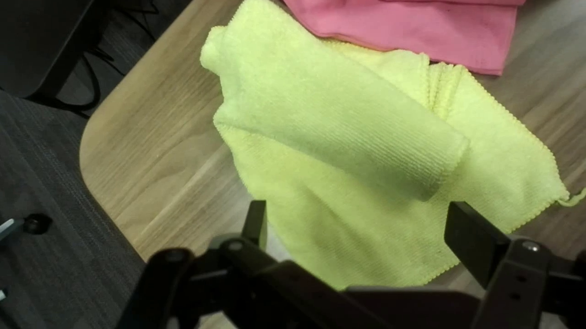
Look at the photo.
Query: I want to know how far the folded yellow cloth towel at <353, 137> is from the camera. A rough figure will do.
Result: Around 0.18 m.
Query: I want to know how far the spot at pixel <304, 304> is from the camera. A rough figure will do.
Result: Around 0.08 m.
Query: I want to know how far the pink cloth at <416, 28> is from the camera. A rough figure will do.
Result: Around 0.22 m.
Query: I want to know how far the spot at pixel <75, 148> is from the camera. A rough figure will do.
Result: Around 1.17 m.
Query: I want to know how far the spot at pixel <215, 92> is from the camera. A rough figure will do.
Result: Around 0.25 m.
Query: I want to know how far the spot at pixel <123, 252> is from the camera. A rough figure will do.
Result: Around 1.08 m.
